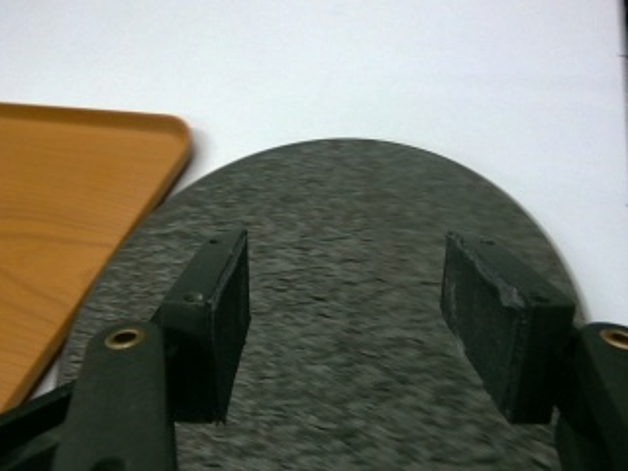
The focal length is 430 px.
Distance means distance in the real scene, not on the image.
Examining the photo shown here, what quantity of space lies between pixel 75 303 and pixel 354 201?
0.505 ft

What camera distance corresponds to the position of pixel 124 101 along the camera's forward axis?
13.39 inches

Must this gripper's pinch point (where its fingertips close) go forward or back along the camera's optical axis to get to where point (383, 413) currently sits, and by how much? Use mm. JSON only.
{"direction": "forward", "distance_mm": 41}

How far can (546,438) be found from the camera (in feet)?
0.431

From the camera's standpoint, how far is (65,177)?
289 mm

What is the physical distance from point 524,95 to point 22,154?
13.96 inches

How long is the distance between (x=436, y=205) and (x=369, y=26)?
0.207 m

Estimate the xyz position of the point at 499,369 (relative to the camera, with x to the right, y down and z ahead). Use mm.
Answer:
(34, 25, 78)

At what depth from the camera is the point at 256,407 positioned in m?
0.163

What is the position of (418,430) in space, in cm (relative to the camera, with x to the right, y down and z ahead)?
(3.6, 6.8, 14.7)

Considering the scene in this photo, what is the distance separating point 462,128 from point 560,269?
0.113m

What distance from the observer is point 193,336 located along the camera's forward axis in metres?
0.073

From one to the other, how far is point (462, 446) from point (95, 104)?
0.355m

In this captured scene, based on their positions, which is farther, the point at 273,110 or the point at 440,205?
the point at 273,110

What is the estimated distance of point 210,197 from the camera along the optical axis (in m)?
0.228

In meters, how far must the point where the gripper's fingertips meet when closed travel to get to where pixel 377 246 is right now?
0.087

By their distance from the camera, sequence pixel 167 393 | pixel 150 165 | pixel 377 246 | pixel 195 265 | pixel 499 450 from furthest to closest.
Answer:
pixel 150 165, pixel 377 246, pixel 499 450, pixel 195 265, pixel 167 393

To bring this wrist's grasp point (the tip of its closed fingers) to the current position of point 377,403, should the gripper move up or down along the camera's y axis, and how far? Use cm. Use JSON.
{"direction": "down", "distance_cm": 5.3}

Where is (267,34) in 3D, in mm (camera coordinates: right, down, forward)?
(-39, -172, 363)

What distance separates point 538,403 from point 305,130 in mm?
227

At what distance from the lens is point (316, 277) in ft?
0.641

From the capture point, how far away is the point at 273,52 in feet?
1.125

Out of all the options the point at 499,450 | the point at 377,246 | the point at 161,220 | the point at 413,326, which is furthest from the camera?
the point at 161,220

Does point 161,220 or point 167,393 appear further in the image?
point 161,220

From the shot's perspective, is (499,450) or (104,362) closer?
(104,362)

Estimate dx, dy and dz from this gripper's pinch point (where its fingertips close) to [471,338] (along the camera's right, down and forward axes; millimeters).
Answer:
(25, 13, -23)

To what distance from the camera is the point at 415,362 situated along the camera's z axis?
0.163 m
